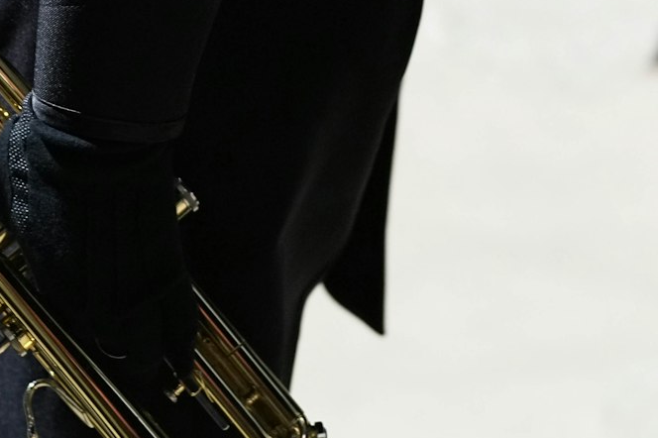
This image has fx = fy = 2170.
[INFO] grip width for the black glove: 8.4 centimeters.
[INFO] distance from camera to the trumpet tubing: 118.2 centimeters.
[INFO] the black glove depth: 106.1 centimeters.
